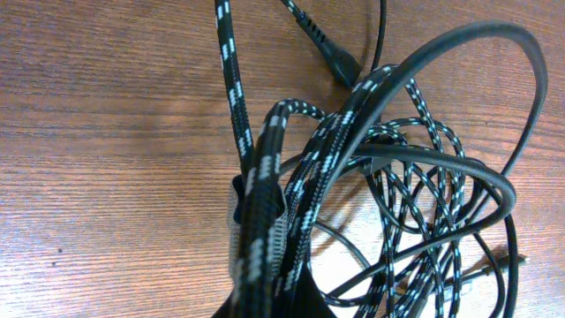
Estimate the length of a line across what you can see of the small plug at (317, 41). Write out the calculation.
Actual size ≈ 5.0 cm
Opposite edges: (296, 20), (356, 79)
Size in pixels = √((356 - 296)² + (79 - 20)²) = 84 px
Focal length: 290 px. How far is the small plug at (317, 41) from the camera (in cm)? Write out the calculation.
Depth = focal length · actual size / size in pixels = 290 · 5.0 / 84 = 17.3 cm
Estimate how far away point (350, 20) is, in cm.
17.5
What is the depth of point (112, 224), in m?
0.15
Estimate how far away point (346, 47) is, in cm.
17.7
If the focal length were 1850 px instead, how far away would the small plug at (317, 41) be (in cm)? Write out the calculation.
Depth = focal length · actual size / size in pixels = 1850 · 5.0 / 84 = 110.1 cm
